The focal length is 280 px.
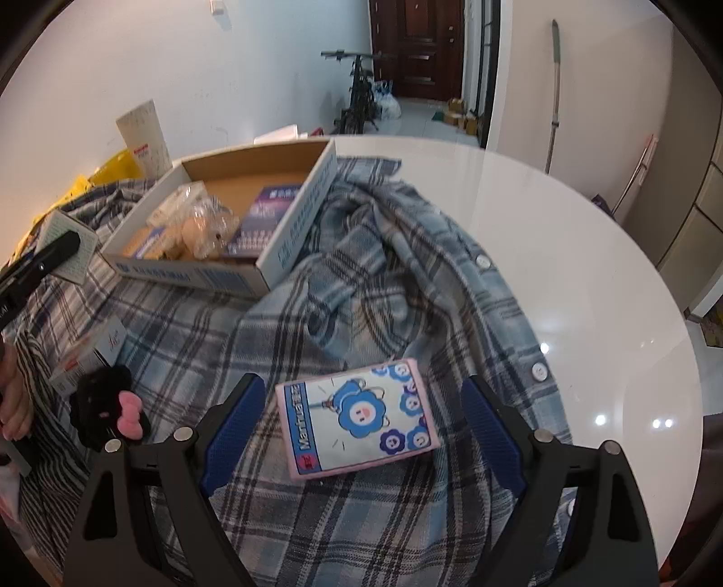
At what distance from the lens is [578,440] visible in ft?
0.405

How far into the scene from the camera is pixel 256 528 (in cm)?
10.3

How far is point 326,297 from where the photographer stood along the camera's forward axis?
0.174 m

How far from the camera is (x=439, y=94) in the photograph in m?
2.876

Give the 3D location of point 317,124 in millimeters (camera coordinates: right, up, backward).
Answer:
(-345, 1429, -1897)

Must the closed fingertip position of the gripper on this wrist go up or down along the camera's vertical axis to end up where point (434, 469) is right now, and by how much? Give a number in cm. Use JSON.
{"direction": "down", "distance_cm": 4.9}

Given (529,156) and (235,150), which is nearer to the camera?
(235,150)

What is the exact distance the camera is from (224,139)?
1.037 m

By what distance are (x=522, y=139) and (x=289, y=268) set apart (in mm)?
1385

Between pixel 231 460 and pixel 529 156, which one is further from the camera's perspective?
pixel 529 156

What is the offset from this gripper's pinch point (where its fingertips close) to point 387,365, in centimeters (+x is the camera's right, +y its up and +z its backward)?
(1.3, 0.4, -0.8)

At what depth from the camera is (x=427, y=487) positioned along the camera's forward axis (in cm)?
11.8

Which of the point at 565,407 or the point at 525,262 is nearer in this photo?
the point at 565,407

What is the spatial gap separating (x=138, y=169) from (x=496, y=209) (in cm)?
60.6

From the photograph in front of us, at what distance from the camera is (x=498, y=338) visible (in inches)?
5.51

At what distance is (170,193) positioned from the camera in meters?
0.299

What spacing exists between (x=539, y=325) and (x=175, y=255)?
1.086ft

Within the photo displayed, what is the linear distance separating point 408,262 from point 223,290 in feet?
0.474

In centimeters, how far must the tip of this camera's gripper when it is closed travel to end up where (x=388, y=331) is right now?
4.4

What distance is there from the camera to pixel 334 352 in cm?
16.3

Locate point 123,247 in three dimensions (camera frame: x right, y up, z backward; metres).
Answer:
(-0.285, 0.065, -0.239)

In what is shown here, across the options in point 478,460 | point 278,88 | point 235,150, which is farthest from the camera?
point 278,88

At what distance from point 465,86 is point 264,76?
2687 millimetres

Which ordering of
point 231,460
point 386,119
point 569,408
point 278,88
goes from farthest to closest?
point 386,119 → point 278,88 → point 569,408 → point 231,460

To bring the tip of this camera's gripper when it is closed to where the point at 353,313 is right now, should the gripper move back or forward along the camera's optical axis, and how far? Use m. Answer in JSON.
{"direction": "forward", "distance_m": 0.046}

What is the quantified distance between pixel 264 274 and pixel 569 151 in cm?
151.6

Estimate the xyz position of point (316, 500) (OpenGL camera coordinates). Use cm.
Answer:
(-2.3, -10.2, -11.5)
